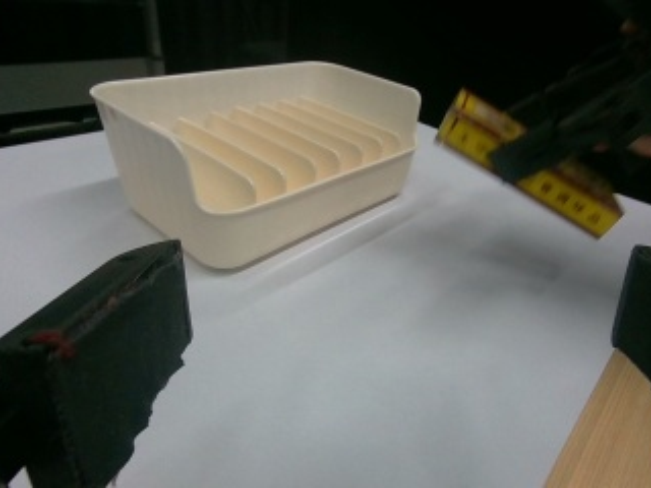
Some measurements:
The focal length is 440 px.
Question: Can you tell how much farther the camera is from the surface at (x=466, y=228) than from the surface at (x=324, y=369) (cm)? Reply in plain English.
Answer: 14.0 cm more distance.

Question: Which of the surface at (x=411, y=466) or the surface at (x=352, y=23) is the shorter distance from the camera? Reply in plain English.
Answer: That's the surface at (x=411, y=466).

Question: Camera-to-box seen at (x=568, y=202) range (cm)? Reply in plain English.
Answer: Roughly 25.8 cm.

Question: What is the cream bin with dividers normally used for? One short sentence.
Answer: It is used to hold and organize items in separate slots.

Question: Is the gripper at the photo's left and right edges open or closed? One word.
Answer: Open

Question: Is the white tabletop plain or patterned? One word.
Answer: Plain

